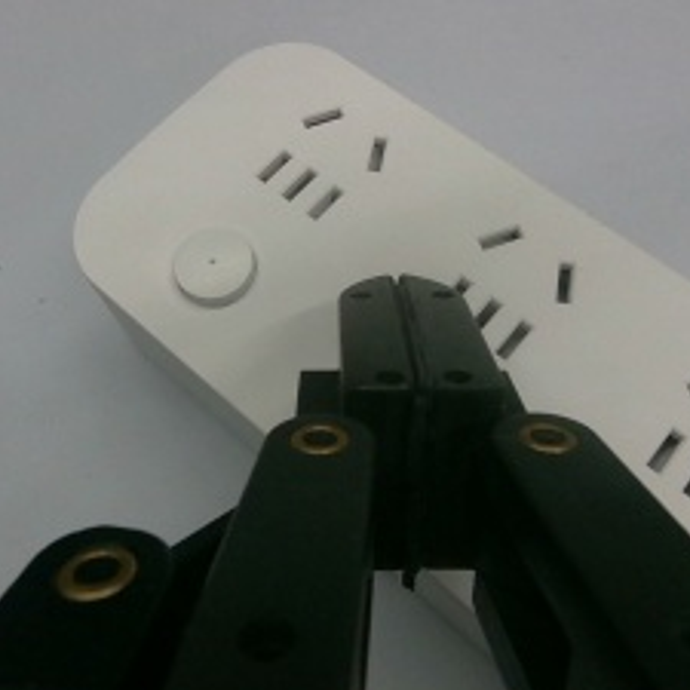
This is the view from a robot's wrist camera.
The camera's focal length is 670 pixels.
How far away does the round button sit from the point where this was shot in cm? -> It's about 11.5cm away.
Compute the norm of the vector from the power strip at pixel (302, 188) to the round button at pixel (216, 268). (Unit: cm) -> That's roughly 2.3cm.
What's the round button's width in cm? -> I'd put it at 1.4cm.
